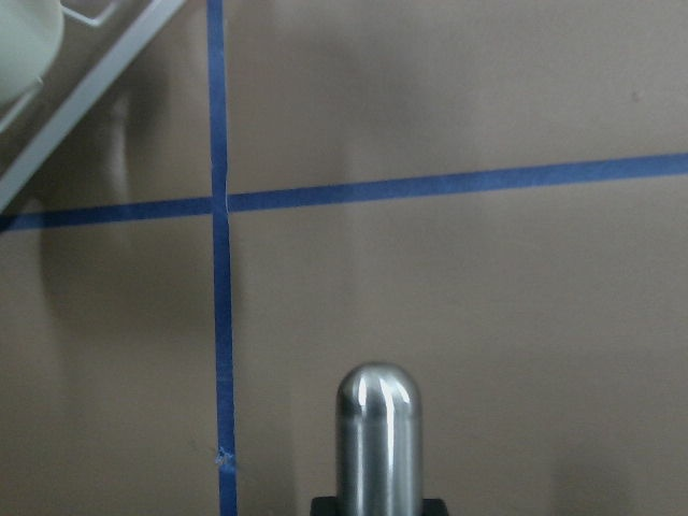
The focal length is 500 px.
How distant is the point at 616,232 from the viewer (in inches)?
8.83

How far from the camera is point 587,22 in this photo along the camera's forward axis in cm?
23.2

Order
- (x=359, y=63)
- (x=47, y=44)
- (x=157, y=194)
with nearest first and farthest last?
1. (x=47, y=44)
2. (x=359, y=63)
3. (x=157, y=194)

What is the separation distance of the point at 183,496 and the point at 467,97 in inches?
9.87

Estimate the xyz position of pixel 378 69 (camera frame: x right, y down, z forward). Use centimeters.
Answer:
(1.7, -9.7, 25.3)

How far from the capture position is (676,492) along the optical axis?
213 millimetres

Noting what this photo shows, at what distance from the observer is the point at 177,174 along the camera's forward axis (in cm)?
27.6

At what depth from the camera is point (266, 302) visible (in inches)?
10.24

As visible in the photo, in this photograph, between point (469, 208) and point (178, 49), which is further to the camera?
point (178, 49)

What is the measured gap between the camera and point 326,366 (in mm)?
251

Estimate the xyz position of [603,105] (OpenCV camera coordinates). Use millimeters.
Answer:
(119, -71, 228)

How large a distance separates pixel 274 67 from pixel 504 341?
0.183 meters

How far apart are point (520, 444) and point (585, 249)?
93 millimetres

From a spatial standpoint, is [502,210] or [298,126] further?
[298,126]

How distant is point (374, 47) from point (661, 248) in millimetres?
165

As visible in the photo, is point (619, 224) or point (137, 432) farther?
point (137, 432)

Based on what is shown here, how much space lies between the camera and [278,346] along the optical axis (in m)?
0.257

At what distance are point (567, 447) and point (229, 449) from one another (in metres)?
0.164

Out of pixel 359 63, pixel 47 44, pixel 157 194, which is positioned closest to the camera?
pixel 47 44

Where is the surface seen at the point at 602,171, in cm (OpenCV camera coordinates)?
(11.7, -4.1, 22.7)

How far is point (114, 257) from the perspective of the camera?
282 millimetres

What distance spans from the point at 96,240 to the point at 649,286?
0.285 m

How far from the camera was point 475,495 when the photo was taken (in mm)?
231
